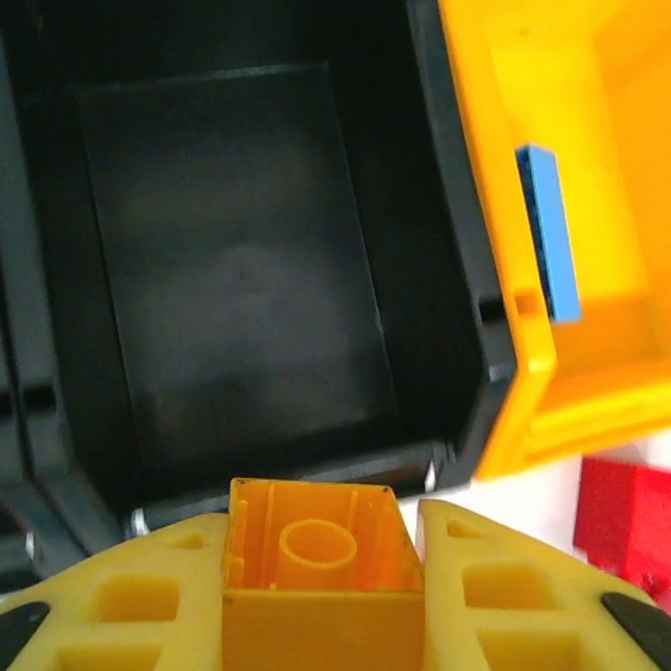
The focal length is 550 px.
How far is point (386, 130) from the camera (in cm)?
17.4
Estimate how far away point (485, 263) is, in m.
0.143
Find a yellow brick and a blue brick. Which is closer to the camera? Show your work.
Yellow brick: pixel (316, 552), depth ≈ 7.9 cm
Blue brick: pixel (551, 229), depth ≈ 19.3 cm
Depths: 7.9 < 19.3
Closer: yellow brick
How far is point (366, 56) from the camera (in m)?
0.179
